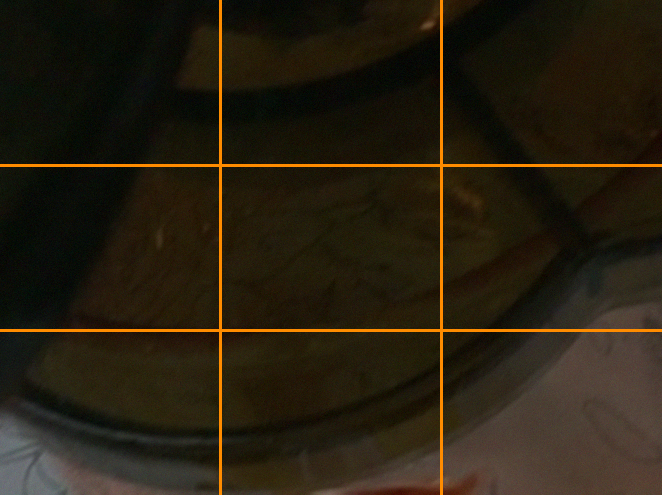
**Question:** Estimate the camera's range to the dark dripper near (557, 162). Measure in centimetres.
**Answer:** 6.5 centimetres.

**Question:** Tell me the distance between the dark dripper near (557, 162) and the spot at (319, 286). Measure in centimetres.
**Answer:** 1.7 centimetres.

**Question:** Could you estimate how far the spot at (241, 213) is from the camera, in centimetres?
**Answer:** 6.9 centimetres.

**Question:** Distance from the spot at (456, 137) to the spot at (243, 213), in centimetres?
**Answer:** 1.5 centimetres.

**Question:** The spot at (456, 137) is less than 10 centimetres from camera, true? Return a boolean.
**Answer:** True

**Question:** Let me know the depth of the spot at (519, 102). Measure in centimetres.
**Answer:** 6.7 centimetres.

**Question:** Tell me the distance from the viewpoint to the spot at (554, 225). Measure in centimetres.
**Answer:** 6.3 centimetres.

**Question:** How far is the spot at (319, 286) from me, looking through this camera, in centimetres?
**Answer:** 6.5 centimetres.

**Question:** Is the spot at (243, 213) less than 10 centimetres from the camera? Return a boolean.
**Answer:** True

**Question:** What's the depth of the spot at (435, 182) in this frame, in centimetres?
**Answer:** 6.7 centimetres.

